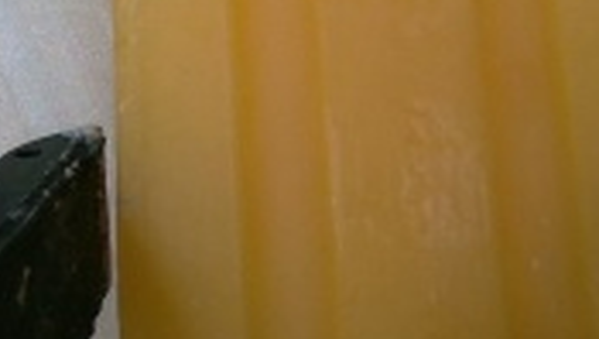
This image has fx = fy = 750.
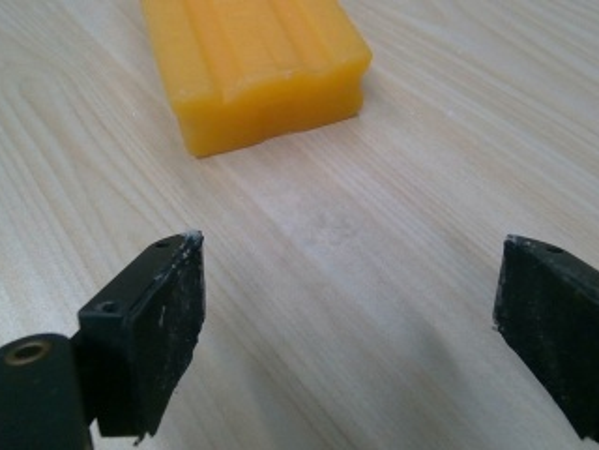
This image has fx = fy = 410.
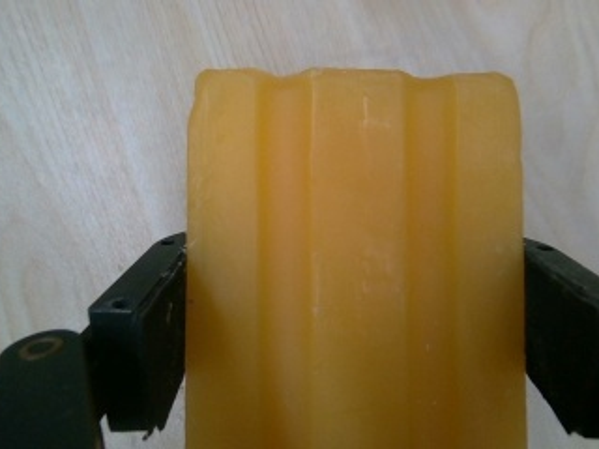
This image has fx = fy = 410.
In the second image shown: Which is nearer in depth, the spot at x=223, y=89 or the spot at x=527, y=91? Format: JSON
{"value": "spot at x=223, y=89"}
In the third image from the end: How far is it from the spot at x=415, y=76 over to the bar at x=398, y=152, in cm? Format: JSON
{"value_cm": 0.9}
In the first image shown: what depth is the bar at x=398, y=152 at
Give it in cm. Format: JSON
{"value_cm": 7.9}
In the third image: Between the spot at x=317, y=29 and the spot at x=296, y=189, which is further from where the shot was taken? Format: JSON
{"value": "spot at x=317, y=29"}
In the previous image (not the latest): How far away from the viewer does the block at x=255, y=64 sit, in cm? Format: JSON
{"value_cm": 13.6}
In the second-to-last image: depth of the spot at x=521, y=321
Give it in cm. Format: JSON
{"value_cm": 8.6}
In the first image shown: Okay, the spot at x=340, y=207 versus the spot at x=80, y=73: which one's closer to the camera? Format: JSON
{"value": "spot at x=340, y=207"}
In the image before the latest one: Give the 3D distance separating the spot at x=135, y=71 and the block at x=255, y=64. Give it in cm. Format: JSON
{"value_cm": 7.0}
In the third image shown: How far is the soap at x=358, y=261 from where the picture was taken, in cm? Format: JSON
{"value_cm": 7.6}
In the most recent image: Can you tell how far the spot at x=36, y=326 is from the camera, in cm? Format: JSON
{"value_cm": 11.8}
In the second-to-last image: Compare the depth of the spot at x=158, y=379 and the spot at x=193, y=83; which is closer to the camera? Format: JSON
{"value": "spot at x=158, y=379"}
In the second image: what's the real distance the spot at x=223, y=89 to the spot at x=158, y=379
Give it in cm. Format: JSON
{"value_cm": 9.3}
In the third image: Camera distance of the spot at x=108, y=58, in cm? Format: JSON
{"value_cm": 12.7}
